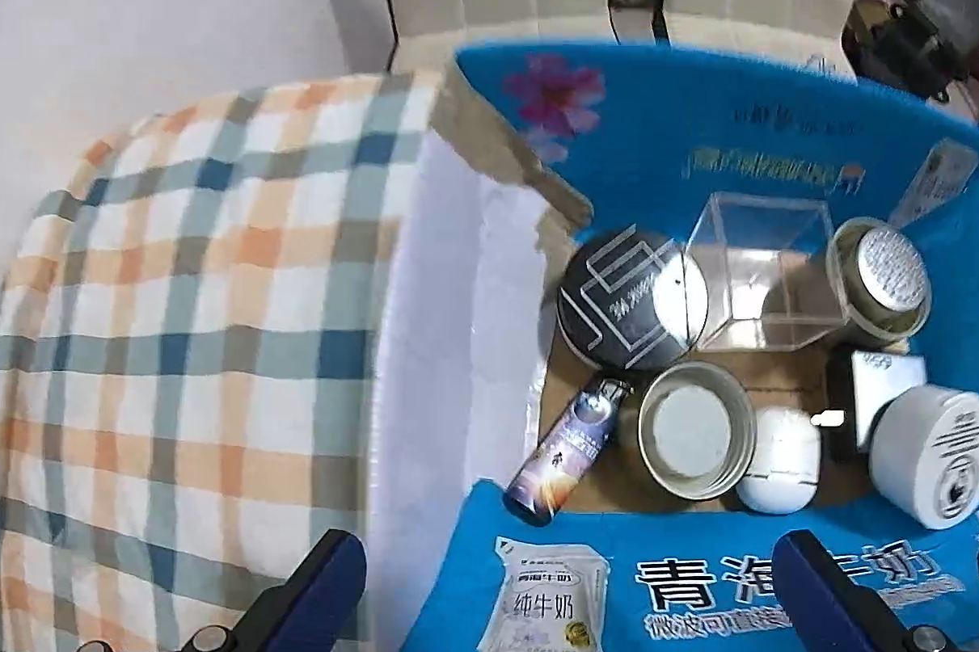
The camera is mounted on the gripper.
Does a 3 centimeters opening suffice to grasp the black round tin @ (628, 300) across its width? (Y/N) N.
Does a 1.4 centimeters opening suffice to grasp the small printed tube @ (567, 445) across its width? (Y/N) N.
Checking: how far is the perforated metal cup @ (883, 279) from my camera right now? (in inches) 8.8
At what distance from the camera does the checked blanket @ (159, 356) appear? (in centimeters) 28.5
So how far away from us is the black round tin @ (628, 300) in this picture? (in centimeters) 24.5
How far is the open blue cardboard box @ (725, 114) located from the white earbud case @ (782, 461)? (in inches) 7.2
